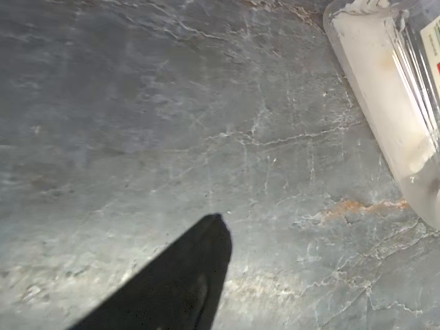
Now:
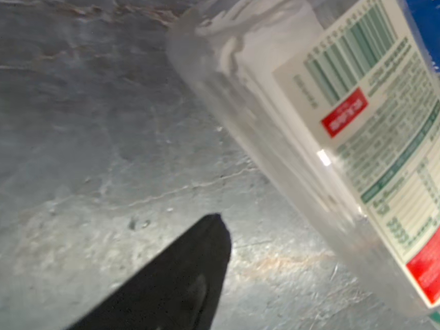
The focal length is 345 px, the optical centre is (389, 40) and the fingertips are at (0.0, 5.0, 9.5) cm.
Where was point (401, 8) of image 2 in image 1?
out of view
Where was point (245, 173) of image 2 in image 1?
[337, 130]
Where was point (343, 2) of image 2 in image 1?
out of view
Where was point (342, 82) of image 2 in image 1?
out of view
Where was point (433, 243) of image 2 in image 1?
out of view
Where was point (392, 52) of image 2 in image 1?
out of view
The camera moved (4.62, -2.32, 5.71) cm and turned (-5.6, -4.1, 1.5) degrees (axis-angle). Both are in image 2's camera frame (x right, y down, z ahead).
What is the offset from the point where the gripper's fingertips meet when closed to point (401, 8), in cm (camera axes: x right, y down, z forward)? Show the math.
Match in image 1: out of view, so can't triangulate
Depth by eye ≈ 9.8 cm
Right of the camera = (x − centre x) × depth ÷ focal length = (401 − 389) × 9.8 ÷ 345 = 0.3 cm
Down from the camera = (y − centre y) × depth ÷ focal length = (8 − 40) × 9.8 ÷ 345 = -0.9 cm
From the fingertips = (right, down, depth) − fingertips = (0.3, -0.9, 9.8) − (0.0, 5.0, 9.5) = (0.3, -5.9, 0.3) cm
Between the fingers? no
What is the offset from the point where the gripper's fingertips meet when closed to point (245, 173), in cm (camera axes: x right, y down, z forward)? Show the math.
Match in image 1: (337, 130)
Lens distortion: small
Without the rotation = (337, 130) rotated by (5.6, 4.1, -1.5) degrees = (365, 95)
Parallax in x = 365 − 245 = 120 px
Pixels from centre = 365 − 389 = -24 px
Depth = (focal length × move right − pixels from centre × move ahead) ÷ parallax = (345 × 4.62 − (-24) × 5.71) ÷ 120 = (1593.9 − (-137.04)) ÷ 120 = 1730.94 ÷ 120 = 14.4 cm
Right of the camera ≈ -6.0 cm
Down from the camera ≈ 5.2 cm
From the fingertips = (right, down, depth) − fingertips = (-6.0, 5.2, 14.4) − (0.0, 5.0, 9.5) = (-6.0, 0.2, 4.9) cm
Between the fingers? no
